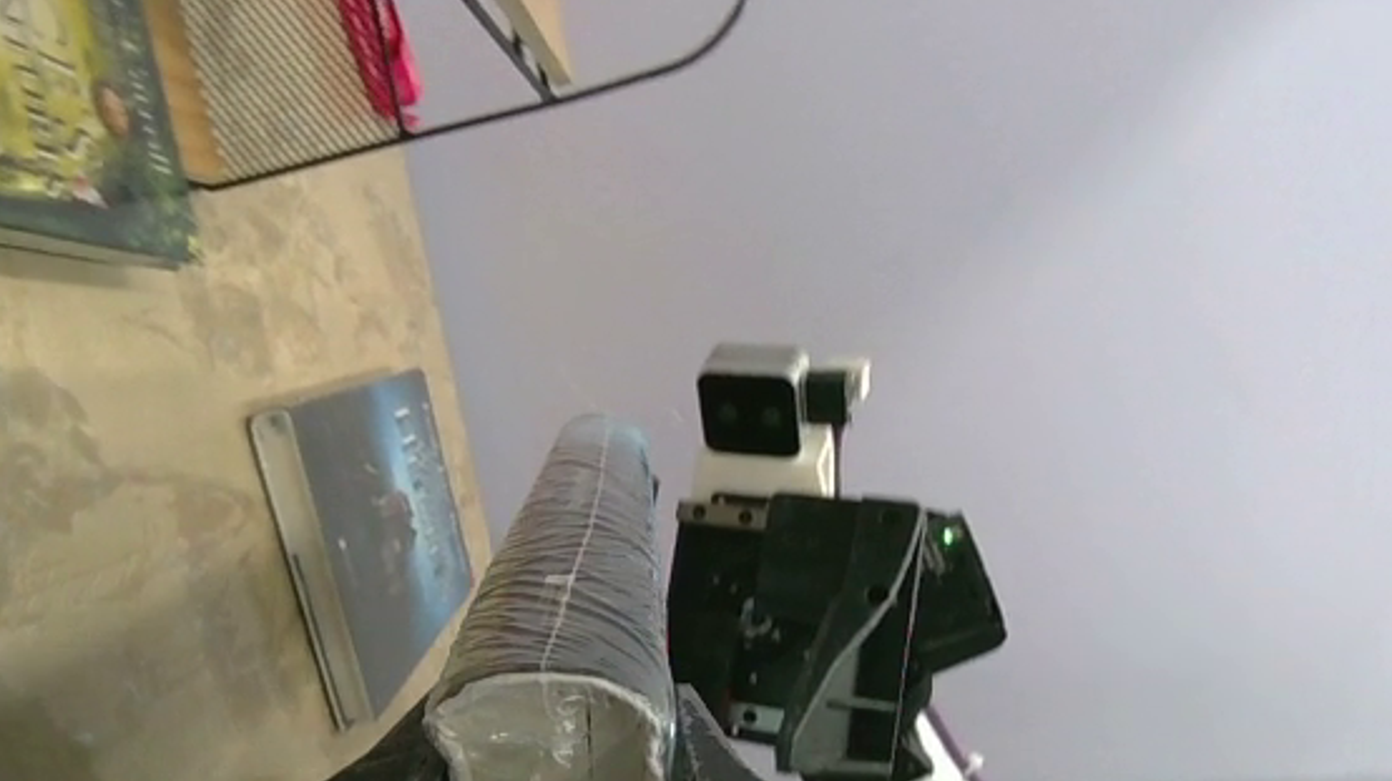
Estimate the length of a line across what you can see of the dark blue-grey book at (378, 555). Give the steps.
Real span ≈ 14.9 cm
Opposite edges: (334, 393), (411, 674)
Apparent span = √((411 - 334)² + (674 - 393)²) = 291 px
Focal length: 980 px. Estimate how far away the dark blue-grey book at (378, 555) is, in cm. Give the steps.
Depth = focal length × real span / apparent span = 980 × 14.9 / 291 = 50.2 cm
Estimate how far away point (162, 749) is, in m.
0.321
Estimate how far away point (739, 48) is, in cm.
76.3
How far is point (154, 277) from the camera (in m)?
0.373
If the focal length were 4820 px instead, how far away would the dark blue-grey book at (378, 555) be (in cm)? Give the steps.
Depth = focal length × real span / apparent span = 4820 × 14.9 / 291 = 246.8 cm
